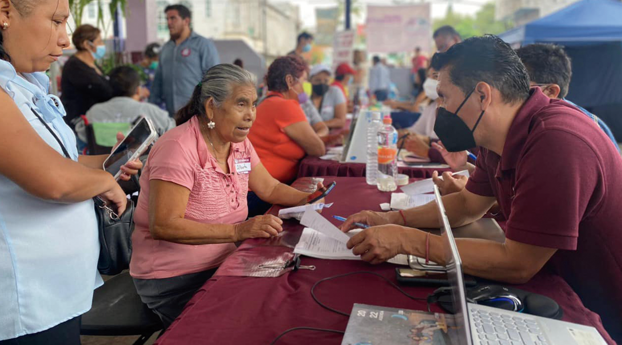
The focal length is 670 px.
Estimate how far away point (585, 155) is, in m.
1.34
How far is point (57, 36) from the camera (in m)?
1.35
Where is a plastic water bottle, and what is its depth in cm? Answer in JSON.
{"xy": [388, 156], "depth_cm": 240.2}
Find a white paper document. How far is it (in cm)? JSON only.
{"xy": [332, 247], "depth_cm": 159.5}
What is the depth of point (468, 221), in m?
1.80
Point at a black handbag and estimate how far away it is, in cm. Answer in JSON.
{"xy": [109, 228], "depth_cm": 150.6}
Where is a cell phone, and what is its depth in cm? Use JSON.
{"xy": [427, 278], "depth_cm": 141.5}
